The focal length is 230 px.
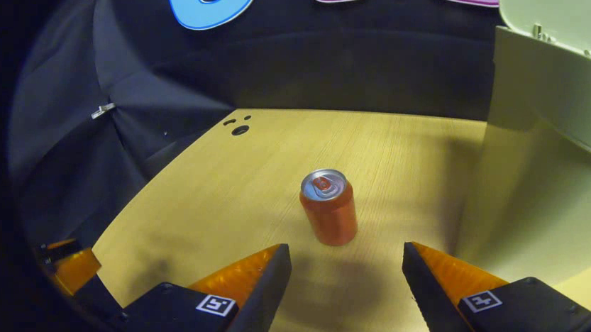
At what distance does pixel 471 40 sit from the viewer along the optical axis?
0.259 metres

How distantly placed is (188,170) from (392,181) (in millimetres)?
484

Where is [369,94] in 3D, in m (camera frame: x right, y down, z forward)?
(0.171, -0.193, 0.498)

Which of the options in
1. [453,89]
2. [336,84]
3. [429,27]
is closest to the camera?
[429,27]

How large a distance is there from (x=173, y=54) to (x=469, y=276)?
0.766m

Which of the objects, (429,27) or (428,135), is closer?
(429,27)

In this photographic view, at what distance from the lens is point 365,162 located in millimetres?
418

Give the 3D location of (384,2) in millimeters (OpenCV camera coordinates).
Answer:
(136, -325, 277)

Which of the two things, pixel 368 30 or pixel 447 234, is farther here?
pixel 368 30

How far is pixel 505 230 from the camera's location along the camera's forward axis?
108 mm

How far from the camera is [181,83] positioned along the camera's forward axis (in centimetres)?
63.9

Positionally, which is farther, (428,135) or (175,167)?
(175,167)

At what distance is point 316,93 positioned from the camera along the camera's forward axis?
1.846ft

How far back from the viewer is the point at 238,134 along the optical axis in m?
0.637

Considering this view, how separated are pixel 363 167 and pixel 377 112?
233 mm

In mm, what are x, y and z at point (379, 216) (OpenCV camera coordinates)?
(123, 86, 315)

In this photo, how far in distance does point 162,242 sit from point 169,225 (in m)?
0.046

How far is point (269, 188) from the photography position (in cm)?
42.9

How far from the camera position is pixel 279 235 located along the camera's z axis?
33.5 centimetres

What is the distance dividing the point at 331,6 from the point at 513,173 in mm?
421

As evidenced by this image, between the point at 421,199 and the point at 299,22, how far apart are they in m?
0.445

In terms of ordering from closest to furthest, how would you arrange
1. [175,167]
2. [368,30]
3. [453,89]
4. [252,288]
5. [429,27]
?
[252,288]
[429,27]
[368,30]
[453,89]
[175,167]

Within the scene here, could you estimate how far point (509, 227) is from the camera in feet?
0.340
